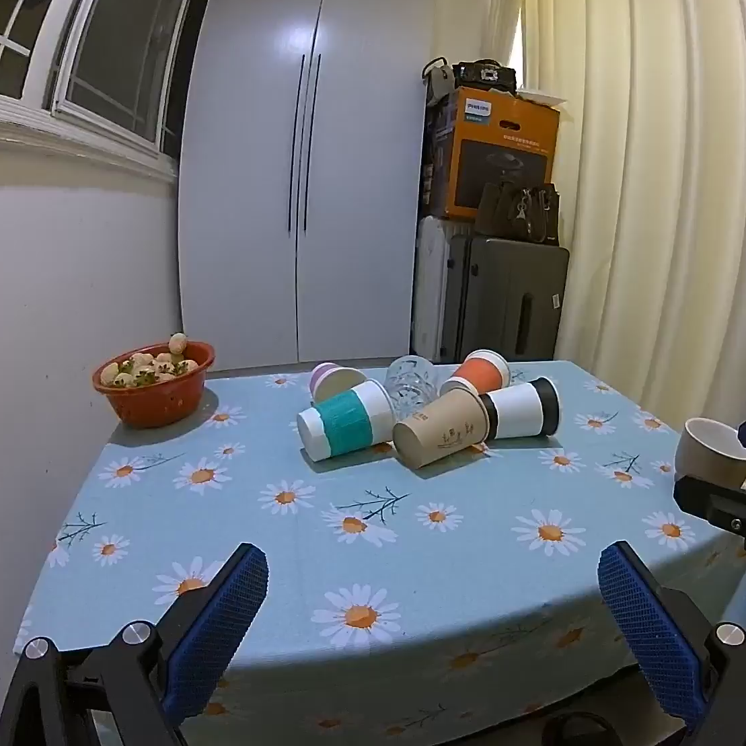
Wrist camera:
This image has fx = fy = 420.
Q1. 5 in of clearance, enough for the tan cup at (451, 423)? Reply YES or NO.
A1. YES.

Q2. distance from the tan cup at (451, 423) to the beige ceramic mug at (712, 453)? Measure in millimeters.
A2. Roughly 287 mm.

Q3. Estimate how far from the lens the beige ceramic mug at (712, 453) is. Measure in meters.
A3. Roughly 0.376 m.

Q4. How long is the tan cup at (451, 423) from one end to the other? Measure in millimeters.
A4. Roughly 102 mm.

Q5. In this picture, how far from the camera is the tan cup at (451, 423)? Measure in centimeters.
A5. Roughly 42.6 cm.

